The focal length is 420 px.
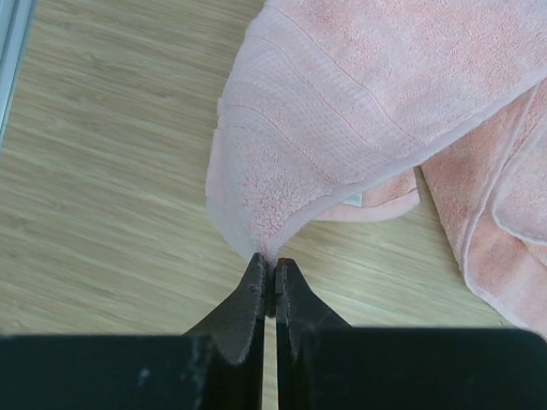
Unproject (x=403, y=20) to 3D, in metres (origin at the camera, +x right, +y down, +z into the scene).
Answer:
(0.064, -0.091, 0.206)

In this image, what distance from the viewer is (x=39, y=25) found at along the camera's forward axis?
0.333 metres

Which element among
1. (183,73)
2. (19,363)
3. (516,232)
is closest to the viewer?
(19,363)

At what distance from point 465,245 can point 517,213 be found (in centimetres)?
4.4

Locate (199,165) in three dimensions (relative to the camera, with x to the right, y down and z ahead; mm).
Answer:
(-56, -30, 324)

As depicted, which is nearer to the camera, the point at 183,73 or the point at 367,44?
the point at 367,44

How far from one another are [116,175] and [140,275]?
81 millimetres

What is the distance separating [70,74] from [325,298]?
0.264 meters

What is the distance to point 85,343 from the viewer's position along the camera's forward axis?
0.111ft

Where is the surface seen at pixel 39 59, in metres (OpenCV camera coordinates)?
(-0.184, -0.114, 0.335)

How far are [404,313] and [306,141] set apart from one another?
19.1cm

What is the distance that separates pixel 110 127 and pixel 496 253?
307 millimetres

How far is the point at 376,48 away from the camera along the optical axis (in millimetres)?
203

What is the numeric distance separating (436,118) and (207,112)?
0.592ft

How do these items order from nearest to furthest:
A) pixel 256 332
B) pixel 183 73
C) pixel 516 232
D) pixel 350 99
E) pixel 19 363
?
pixel 19 363 → pixel 256 332 → pixel 350 99 → pixel 516 232 → pixel 183 73

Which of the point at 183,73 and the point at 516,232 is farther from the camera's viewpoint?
the point at 183,73

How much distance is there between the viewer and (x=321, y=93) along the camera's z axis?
19.3 centimetres

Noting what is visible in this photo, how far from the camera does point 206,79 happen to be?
0.321 m

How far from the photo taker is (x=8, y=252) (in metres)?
0.345

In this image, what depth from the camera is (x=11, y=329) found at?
34.8 centimetres

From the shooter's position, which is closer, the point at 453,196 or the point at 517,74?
the point at 517,74

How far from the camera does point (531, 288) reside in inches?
11.84

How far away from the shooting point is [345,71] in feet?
0.654
